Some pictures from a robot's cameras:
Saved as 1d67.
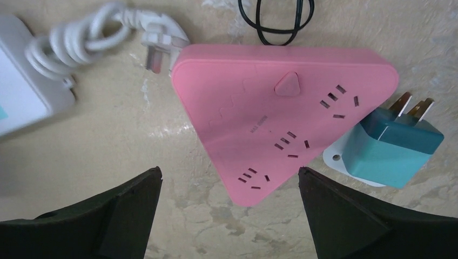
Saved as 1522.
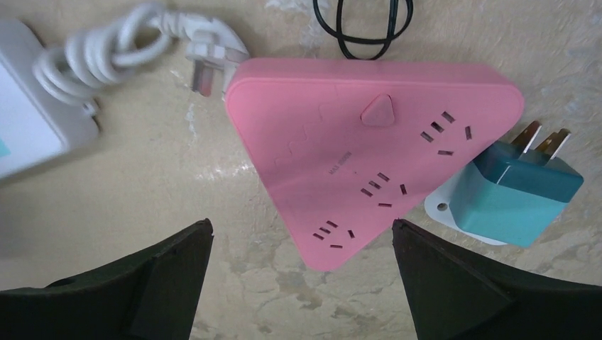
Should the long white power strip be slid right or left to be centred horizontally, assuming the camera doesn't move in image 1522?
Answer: Right
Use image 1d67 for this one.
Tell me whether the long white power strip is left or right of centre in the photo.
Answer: Left
